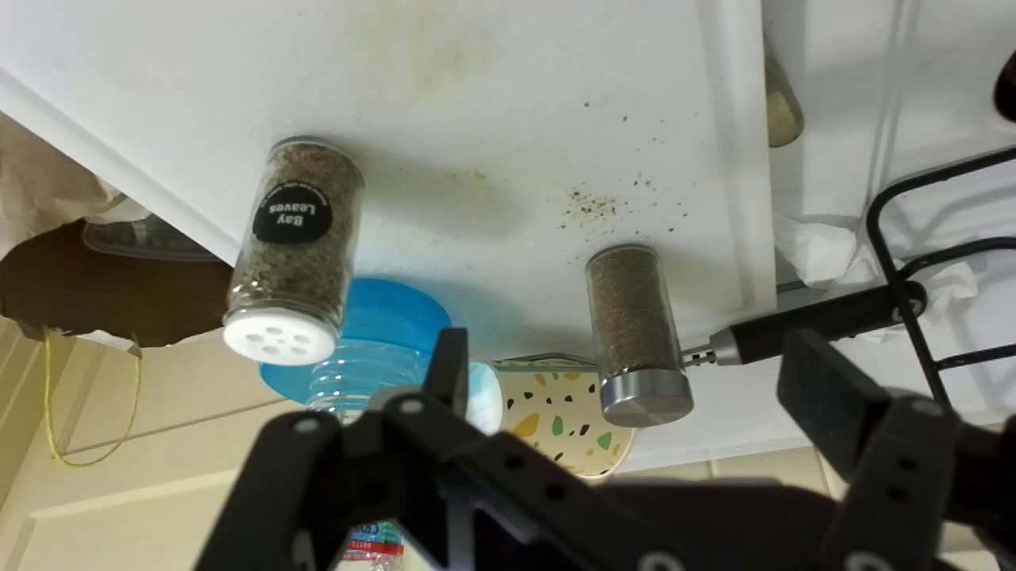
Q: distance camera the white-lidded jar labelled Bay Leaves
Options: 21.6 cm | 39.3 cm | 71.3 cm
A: 21.6 cm
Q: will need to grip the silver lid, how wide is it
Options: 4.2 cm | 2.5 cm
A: 4.2 cm
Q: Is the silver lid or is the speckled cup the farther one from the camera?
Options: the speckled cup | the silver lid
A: the speckled cup
